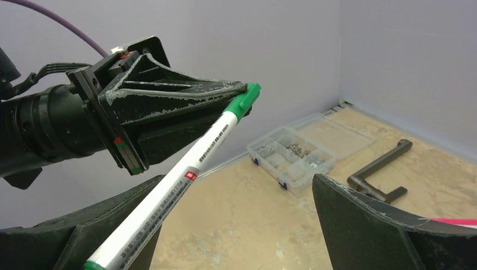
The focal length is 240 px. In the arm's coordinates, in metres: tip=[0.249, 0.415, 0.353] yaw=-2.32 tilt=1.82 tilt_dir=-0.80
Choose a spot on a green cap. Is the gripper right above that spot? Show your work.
Green cap: pixel (239, 106)
Going straight down, the gripper lands at: (239, 181)
Gap right in the picture: about 0.008 m
Gap up in the picture: about 0.019 m
Picture right, in the arm's axes = (cos(yaw), sin(yaw)) = (cos(-2.32), sin(-2.32)) = (-0.681, -0.732)
Picture up, in the arm's axes = (-sin(yaw), cos(yaw)) = (0.732, -0.681)
Move = gap right * picture right + gap up * picture up = 0.008 * (-0.681, -0.732) + 0.019 * (0.732, -0.681) = (0.008, -0.019) m
Target = tip + move = (0.249, 0.415) + (0.008, -0.019) = (0.257, 0.396) m
Length of the move = sqrt(0.008^2 + (-0.019)^2) = 0.021 m
Lined up (within 0.02 m)? 0.021 >= 0.02, so no
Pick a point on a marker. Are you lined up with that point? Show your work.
Marker: pixel (115, 255)
Going straight down, the gripper lands at: (239, 181)
Gap right in the picture: about -0.028 m
Gap up in the picture: about -0.070 m
Picture right, in the arm's axes = (cos(yaw), sin(yaw)) = (cos(-2.32), sin(-2.32)) = (-0.681, -0.732)
Picture up, in the arm's axes = (-sin(yaw), cos(yaw)) = (0.732, -0.681)
Move = gap right * picture right + gap up * picture up = -0.028 * (-0.681, -0.732) + (-0.070) * (0.732, -0.681) = (-0.032, 0.068) m
Target = tip + move = (0.249, 0.415) + (-0.032, 0.068) = (0.217, 0.483) m
Length of the move = sqrt((-0.032)^2 + 0.068^2) = 0.075 m
Lined up (within 0.02 m)? 0.075 >= 0.02, so no
